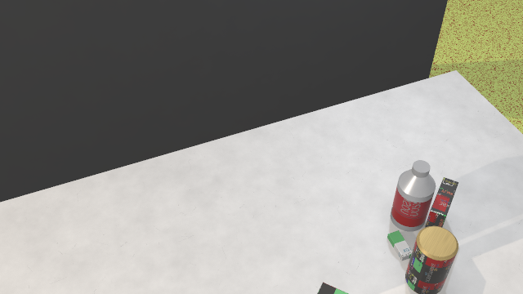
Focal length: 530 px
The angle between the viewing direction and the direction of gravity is 44 deg.
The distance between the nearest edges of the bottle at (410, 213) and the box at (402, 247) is 1.3 cm.
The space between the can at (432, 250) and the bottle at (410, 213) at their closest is 7.1 cm.
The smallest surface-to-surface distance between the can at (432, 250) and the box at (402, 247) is 1.5 cm.
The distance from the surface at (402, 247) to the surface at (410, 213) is 6.5 cm.
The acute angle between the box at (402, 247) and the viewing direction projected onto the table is 17 deg.
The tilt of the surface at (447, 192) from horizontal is 0 deg.
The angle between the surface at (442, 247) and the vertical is 90 deg.
